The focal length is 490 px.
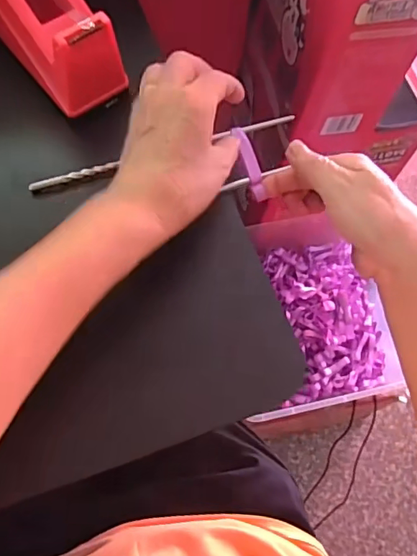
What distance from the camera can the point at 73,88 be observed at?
1.282 ft

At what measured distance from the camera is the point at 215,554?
15.55 inches

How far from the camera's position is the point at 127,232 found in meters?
0.288

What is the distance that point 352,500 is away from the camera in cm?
102.4

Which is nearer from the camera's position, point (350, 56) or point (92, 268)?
point (92, 268)

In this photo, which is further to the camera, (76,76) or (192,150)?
(76,76)

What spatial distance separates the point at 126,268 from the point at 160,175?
0.203 feet

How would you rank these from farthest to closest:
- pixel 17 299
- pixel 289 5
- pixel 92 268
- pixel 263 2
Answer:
pixel 263 2 → pixel 289 5 → pixel 92 268 → pixel 17 299

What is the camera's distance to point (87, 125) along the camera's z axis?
42.7 cm

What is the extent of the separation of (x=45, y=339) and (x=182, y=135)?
154mm

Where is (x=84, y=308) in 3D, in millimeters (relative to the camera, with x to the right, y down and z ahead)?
(-73, 19, 282)

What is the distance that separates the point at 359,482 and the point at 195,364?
859 millimetres

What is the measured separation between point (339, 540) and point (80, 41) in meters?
1.021

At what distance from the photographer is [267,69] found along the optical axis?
66.6 centimetres

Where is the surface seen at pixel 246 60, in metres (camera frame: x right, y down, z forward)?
(0.052, -0.309, 0.738)

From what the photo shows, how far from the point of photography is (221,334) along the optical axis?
35.4 centimetres

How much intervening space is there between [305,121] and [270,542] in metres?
0.446

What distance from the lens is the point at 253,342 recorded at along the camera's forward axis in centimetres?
35.1

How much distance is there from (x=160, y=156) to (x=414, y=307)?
7.62 inches

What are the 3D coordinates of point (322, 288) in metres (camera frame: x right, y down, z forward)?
(0.184, 0.020, 0.803)

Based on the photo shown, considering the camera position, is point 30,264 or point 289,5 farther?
point 289,5

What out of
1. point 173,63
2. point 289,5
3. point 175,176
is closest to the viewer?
point 175,176

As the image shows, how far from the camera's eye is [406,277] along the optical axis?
326 millimetres
